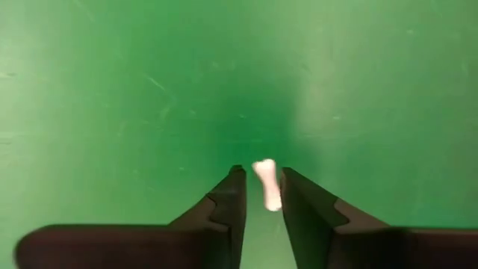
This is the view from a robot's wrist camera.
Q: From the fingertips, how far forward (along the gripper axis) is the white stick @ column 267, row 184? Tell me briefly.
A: The approach-axis offset between the TCP and the white stick @ column 267, row 184 is 2.0 cm.
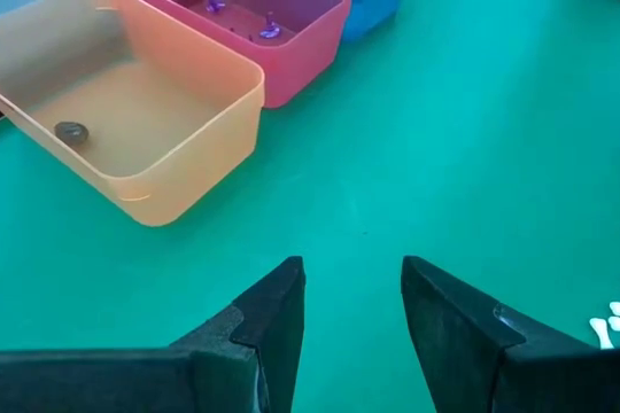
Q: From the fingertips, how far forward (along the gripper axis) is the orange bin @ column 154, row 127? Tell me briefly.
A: The approach-axis offset between the TCP and the orange bin @ column 154, row 127 is 21.7 cm.
